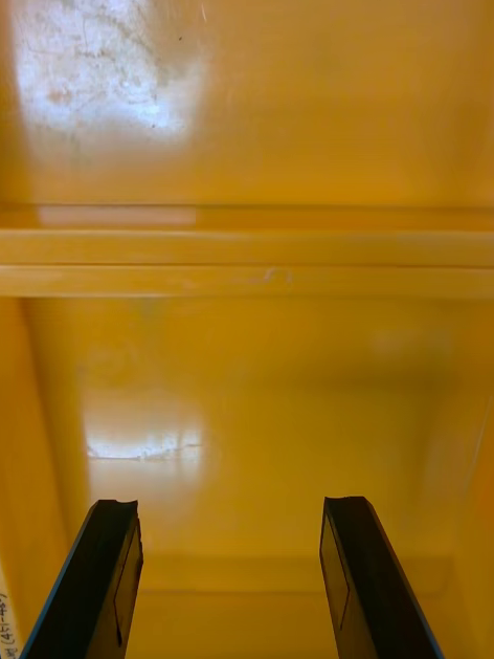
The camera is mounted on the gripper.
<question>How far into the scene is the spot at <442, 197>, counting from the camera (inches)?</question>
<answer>9.0in.</answer>
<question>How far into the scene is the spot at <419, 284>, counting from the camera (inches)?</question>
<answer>7.1in.</answer>
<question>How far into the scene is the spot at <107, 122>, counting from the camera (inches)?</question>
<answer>8.4in.</answer>
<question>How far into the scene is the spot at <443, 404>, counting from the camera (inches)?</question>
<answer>10.9in.</answer>
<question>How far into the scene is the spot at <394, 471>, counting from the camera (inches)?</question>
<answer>11.6in.</answer>
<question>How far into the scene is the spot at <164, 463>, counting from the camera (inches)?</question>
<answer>11.5in.</answer>
